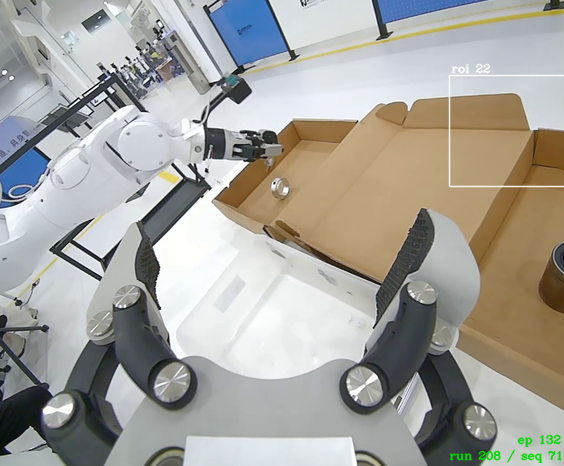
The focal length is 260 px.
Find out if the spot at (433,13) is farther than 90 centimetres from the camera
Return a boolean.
True
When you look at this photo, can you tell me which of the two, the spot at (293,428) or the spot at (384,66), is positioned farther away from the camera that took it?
The spot at (384,66).
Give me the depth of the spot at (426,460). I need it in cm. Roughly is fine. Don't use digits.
Six centimetres.
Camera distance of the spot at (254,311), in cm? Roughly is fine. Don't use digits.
Forty-seven centimetres.
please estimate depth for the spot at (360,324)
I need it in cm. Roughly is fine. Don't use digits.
Thirty-eight centimetres.
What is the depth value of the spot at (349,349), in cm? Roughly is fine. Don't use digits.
Thirty-seven centimetres.
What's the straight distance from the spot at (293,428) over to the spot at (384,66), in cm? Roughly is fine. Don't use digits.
Two hundred seventy-five centimetres.
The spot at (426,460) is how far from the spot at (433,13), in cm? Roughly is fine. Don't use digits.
Three hundred twenty-five centimetres.
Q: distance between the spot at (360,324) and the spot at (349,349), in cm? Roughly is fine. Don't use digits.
Four centimetres.
